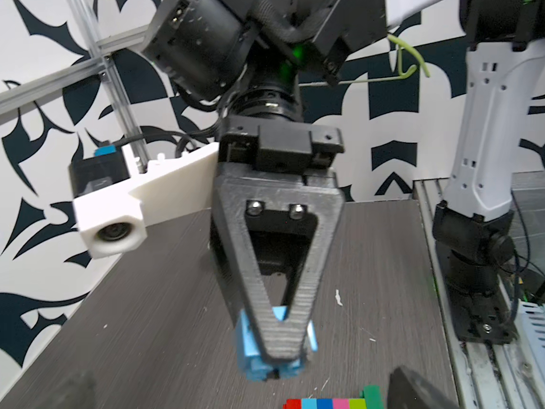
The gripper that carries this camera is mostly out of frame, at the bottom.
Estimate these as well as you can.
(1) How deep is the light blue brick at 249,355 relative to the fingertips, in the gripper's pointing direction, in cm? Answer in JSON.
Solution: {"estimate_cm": 3.1}
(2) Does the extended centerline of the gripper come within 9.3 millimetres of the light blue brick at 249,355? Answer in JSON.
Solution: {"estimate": false}
